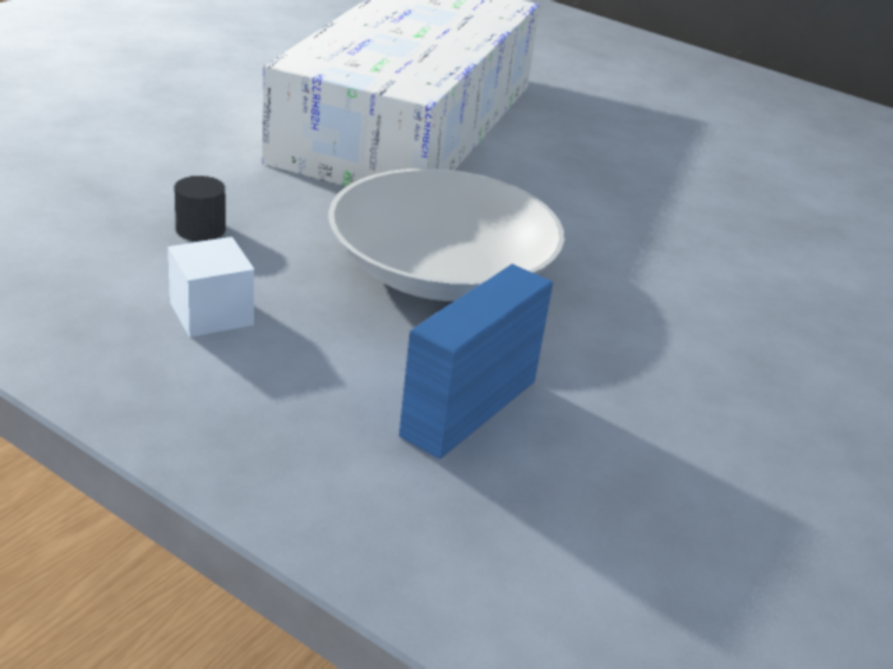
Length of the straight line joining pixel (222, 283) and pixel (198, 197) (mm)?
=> 90
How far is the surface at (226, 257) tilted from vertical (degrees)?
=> 90
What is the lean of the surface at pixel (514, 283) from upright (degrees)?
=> 90
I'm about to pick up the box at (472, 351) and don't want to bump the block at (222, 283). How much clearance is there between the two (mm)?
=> 108
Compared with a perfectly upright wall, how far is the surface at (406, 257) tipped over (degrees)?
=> 90
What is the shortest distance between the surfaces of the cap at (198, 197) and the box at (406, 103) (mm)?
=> 77
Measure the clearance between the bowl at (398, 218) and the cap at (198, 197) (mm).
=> 60
